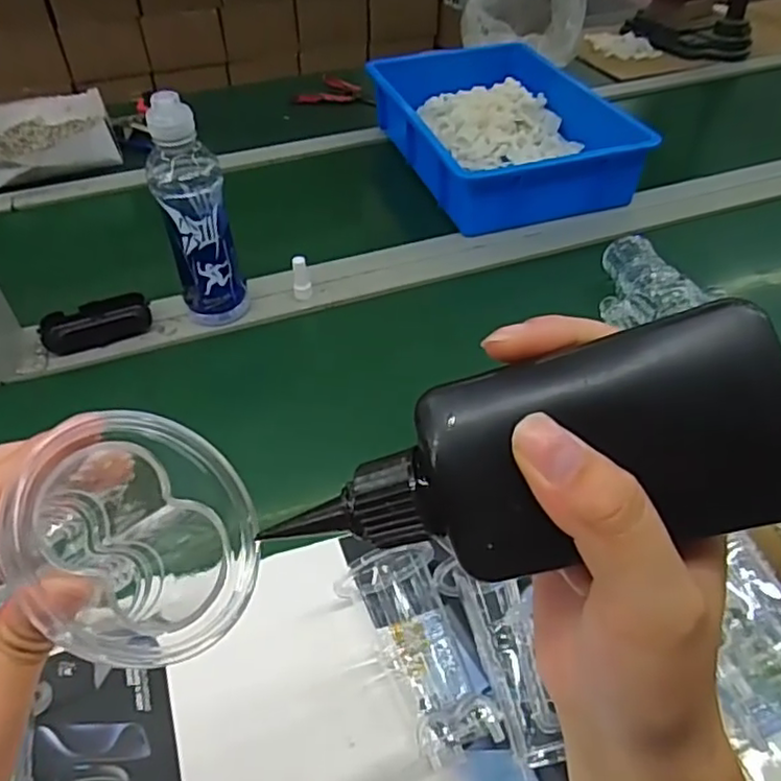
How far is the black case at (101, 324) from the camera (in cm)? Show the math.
Edge pixels: (39, 337), (150, 310)
Actual span ≈ 12.4 cm
Apparent span = √((150 − 39)² + (337 − 310)²) = 114 px
Focal length ≈ 660 px
Distance = focal length × actual span / apparent span = 660 × 12.4 / 114 = 71.8 cm
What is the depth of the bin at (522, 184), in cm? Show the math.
Edge pixels: (386, 135), (661, 135)
Actual span ≈ 40.0 cm
Apparent span = 661 − 386 = 275 px
Distance = focal length × actual span / apparent span = 660 × 40.0 / 275 = 96.0 cm
